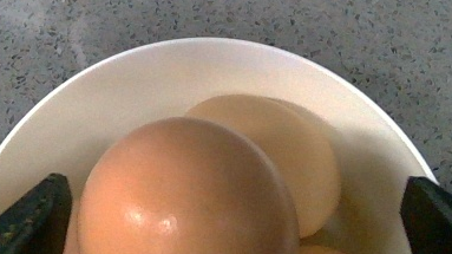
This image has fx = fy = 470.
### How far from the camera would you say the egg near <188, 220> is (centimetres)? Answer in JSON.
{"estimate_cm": 7.7}

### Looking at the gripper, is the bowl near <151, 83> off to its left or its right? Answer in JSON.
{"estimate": "left"}

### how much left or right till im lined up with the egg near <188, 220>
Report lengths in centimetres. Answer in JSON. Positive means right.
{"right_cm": -0.8}

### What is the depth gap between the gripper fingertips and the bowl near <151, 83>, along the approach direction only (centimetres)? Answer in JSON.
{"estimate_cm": 4.5}

